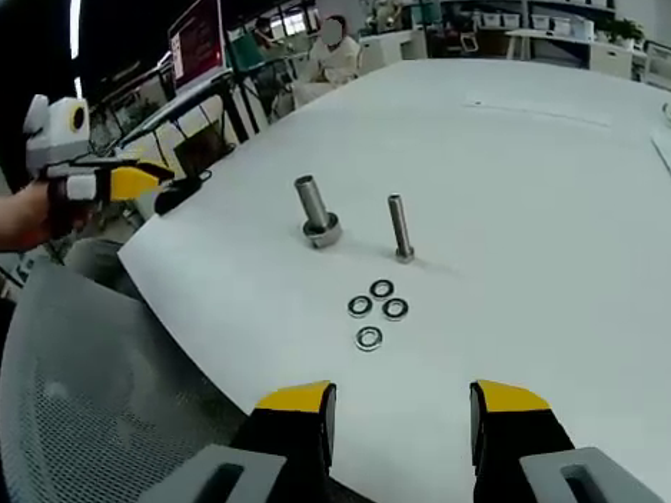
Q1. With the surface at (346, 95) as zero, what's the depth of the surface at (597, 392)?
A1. -25.0 in

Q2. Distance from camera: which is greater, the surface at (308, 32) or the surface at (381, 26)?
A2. the surface at (308, 32)

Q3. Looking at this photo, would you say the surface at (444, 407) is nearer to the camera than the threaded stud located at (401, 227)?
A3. yes

